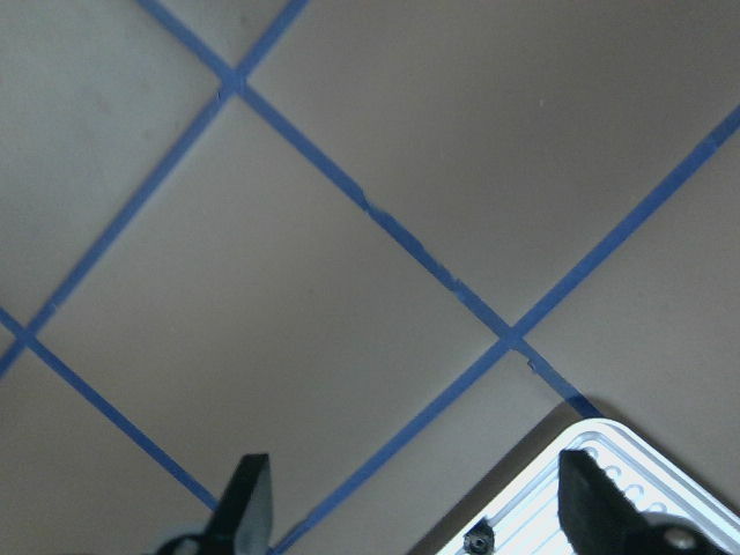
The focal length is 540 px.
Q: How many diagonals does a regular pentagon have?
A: Five
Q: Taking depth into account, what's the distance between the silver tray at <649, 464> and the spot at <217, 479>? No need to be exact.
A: 29 centimetres
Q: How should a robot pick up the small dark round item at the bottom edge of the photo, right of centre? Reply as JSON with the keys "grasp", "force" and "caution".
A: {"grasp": "pinch it by opposite sides", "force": "light", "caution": "centre the fingers over it first and avoid bumping what is around it"}
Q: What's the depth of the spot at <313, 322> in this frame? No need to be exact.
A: 36 centimetres
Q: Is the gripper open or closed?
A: Open
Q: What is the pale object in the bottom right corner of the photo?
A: It is a white tray with a rounded corner and rows of small round bumps.
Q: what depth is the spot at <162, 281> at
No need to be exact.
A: 36 centimetres
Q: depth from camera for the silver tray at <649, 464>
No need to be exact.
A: 35 centimetres
